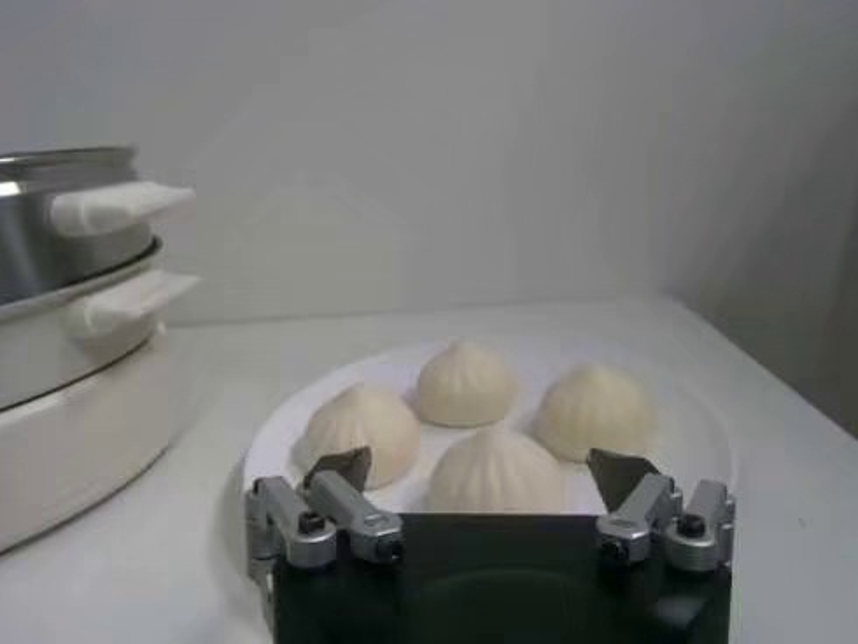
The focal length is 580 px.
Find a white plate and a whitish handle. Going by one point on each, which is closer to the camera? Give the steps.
White plate: at (690, 455), depth ≈ 39.1 cm
Whitish handle: at (95, 210), depth ≈ 32.3 cm
Depths: 32.3 < 39.1
Answer: whitish handle
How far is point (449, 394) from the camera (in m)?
0.437
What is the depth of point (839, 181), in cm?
74.1
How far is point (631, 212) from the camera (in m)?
0.723
